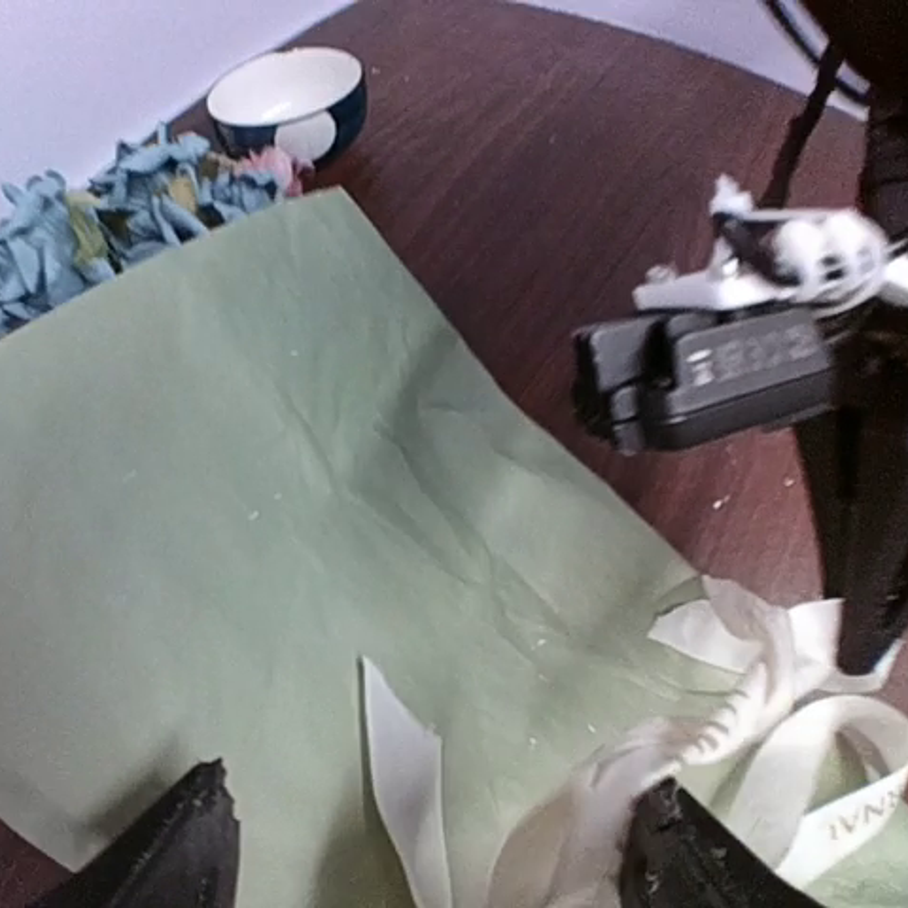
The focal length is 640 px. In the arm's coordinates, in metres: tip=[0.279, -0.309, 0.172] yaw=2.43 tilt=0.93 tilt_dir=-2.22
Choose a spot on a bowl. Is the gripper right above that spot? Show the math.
Bowl: at (316, 114)
Going straight down, the gripper lands at: (457, 797)
Error right in the image ~ -0.074 m
Error up in the image ~ 0.368 m
Image right, in the arm's axes = (cos(yaw), sin(yaw)) = (cos(2.43), sin(2.43)) = (-0.757, 0.653)
Image up, in the arm's axes = (-sin(yaw), cos(yaw)) = (-0.653, -0.757)
Move = error right * image right + error up * image up = -0.074 * (-0.757, 0.653) + 0.368 * (-0.653, -0.757) = (-0.184, -0.327) m
New position = tip + move = (0.279, -0.309) + (-0.184, -0.327) = (0.095, -0.636) m
Distance to move = sqrt((-0.184)**2 + (-0.327)**2) = 0.375 m
Lined up (within 0.02 m)? 0.375 >= 0.02, so no
